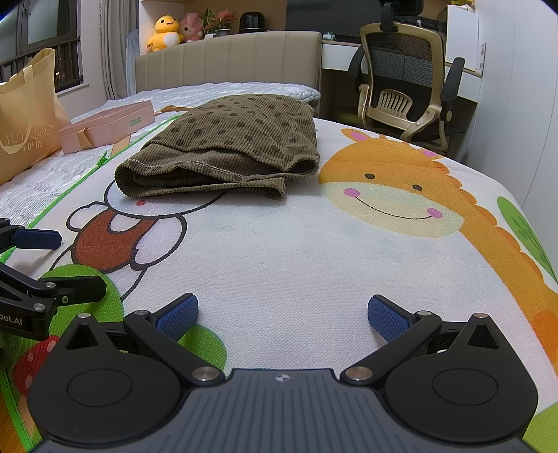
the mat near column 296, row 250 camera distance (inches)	7.7
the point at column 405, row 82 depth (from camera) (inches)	42.8
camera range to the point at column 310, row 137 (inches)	12.2
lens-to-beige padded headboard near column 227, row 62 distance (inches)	51.9
